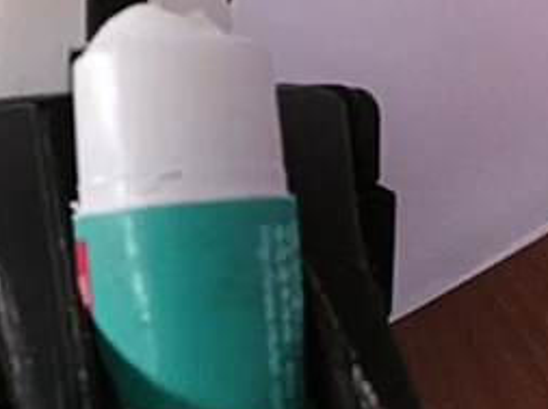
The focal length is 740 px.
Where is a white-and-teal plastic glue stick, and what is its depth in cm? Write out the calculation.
Location: (187, 232)
Edge pixels: (121, 397), (303, 386)
Apparent size = sqrt((303 - 121)^2 + (397 - 386)^2) = 182 px
Actual size: about 1.7 cm
Distance from the camera = focal length * actual size / apparent size = 740 * 1.7 / 182 = 6.9 cm
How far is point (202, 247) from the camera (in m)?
0.07
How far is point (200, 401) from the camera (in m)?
0.07
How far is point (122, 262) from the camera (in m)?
0.07
